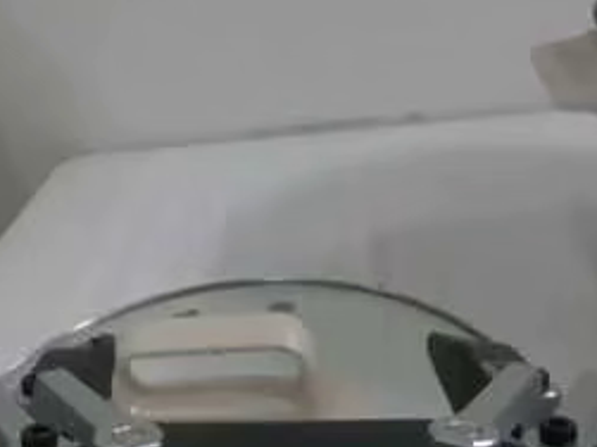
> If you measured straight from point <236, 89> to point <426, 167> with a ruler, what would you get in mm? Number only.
189
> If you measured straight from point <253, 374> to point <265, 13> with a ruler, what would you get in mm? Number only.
414
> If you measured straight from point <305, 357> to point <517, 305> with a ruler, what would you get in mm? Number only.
169
